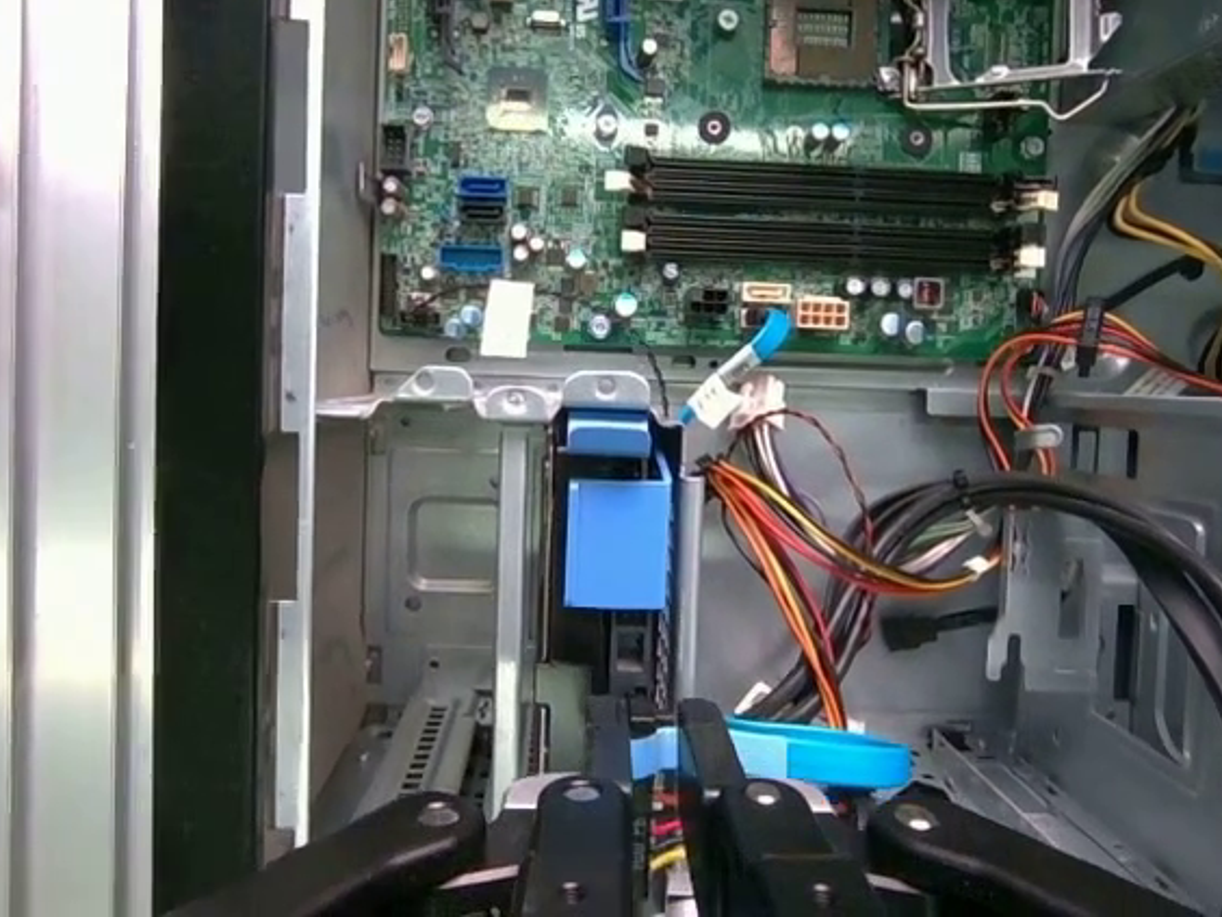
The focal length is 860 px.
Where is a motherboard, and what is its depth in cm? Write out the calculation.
Position in the image: (646, 113)
Endpoints: (382, 100), (1047, 120)
Size in the image = sqrt((1047 - 382)^2 + (120 - 100)^2) = 665 px
Real size: about 24.3 cm
Depth = focal length * real size / size in the image = 860 * 24.3 / 665 = 31.4 cm
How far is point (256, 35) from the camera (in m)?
0.151
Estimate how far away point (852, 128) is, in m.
0.313
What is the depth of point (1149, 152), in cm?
30.2
